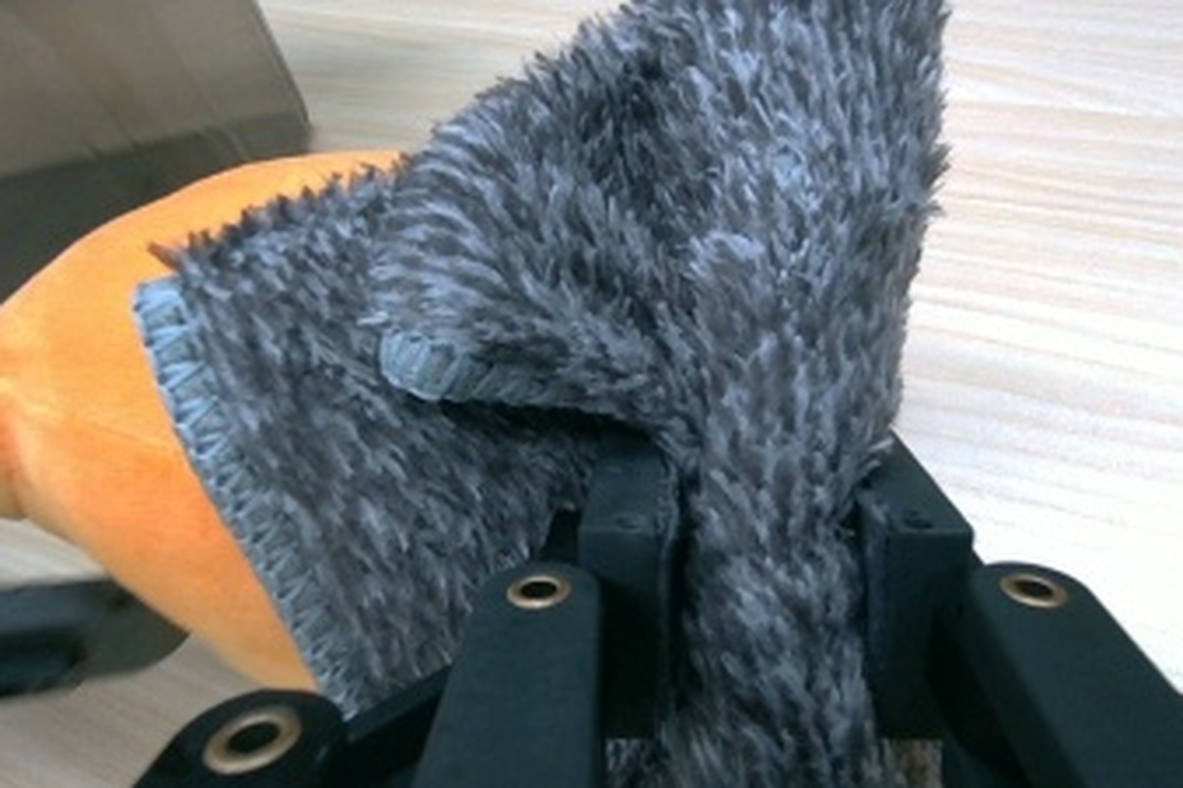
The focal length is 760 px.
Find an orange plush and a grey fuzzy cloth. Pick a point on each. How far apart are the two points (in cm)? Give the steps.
Orange plush: pixel (61, 457), depth ~ 10.4 cm
Grey fuzzy cloth: pixel (631, 257), depth ~ 9.2 cm
Gap in the image plane ~ 8.3 cm
Depth gap = 10.4 - 9.2 = 1.2 cm
Distance = sqrt(gap in the image plane**2 + depth gap**2) = sqrt(8.3**2 + 1.2**2) = 8.4 cm
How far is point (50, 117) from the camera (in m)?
0.32
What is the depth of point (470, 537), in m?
0.10
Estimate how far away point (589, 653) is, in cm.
6.4
